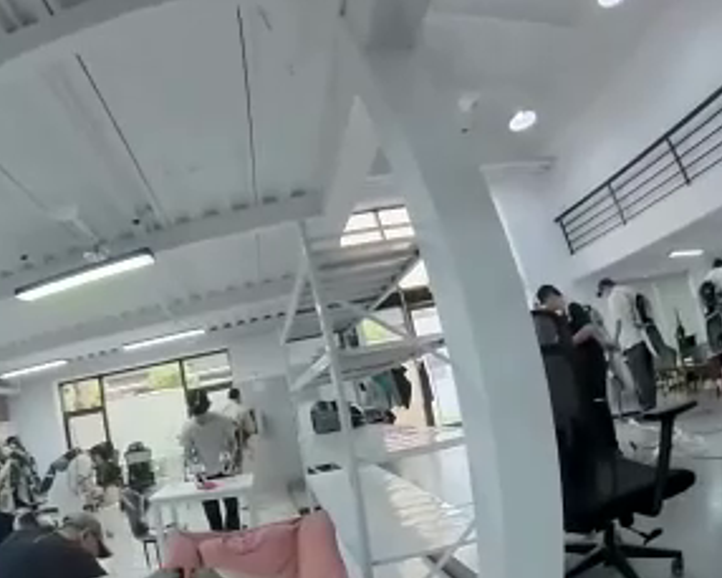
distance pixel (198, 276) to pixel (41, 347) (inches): 87.3
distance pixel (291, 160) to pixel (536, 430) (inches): 88.5
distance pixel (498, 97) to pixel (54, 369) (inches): 308.8
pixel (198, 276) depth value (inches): 160.2
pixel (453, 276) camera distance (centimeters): 146.5
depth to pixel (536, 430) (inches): 52.6
